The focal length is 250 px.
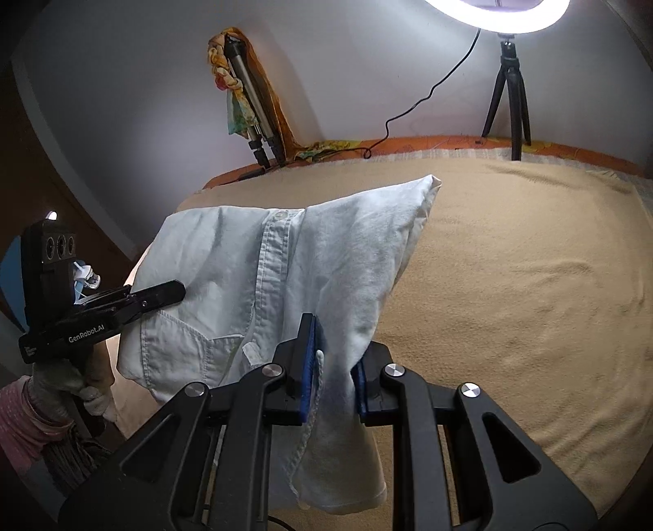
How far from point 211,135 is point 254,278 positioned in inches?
22.29

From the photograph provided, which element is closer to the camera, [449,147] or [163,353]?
[163,353]

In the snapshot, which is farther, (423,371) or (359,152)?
(359,152)

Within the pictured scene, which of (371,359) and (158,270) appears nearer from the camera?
(371,359)

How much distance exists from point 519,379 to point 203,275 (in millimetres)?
273

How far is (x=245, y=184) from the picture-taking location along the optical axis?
0.51 metres

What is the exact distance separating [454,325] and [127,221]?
1684mm

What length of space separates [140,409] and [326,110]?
61.1 cm

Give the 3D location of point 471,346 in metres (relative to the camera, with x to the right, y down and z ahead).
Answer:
(0.118, 0.073, 0.171)

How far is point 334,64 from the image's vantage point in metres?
0.37

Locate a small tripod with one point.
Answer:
(515, 95)

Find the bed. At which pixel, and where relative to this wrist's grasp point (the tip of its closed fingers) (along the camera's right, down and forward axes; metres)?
[530, 286], offset (0.191, -0.009, 0.050)

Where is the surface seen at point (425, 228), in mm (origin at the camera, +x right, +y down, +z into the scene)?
(111, -33, 270)

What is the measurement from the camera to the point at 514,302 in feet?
0.58

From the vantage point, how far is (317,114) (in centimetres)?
46.3

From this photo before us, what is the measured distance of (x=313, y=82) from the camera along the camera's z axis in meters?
0.41

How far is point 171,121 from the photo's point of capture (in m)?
0.54

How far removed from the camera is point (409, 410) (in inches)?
2.34

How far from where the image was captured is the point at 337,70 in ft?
1.23

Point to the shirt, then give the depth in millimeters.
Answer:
(253, 265), 189 millimeters
